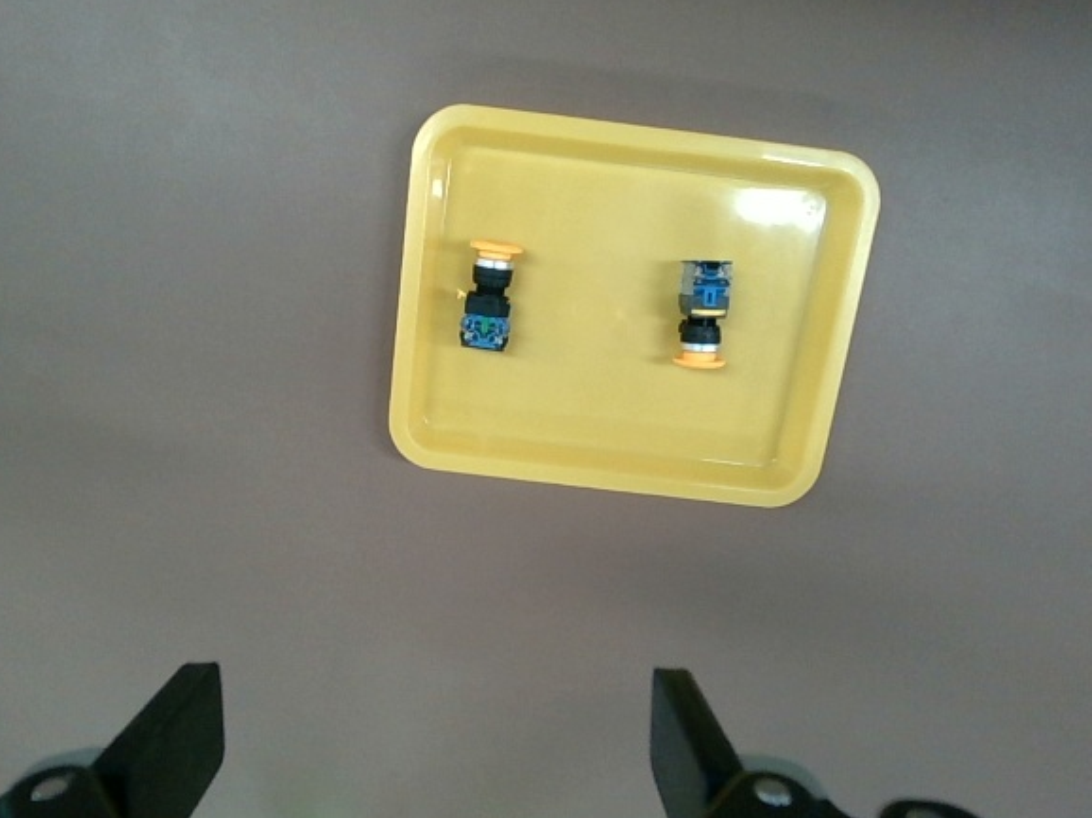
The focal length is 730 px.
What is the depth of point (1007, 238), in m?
0.54
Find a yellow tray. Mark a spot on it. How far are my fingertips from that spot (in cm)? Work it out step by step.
Where the fingertips would meet: at (444, 684), depth ≈ 16.4 cm
Yellow tray: at (586, 401), depth ≈ 57.7 cm
Ahead = object depth - fingertip depth = 57.7 - 16.4 = 41.3 cm
Right of the fingertips ≈ 8.5 cm
Down from the fingertips ≈ -7.3 cm
Total distance = sqrt(ahead^2 + right^2 + down^2) = sqrt(41.3^2 + 8.5^2 + (-7.3)^2) = 42.8 cm
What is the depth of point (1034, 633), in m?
0.61
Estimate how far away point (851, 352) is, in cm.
56.3
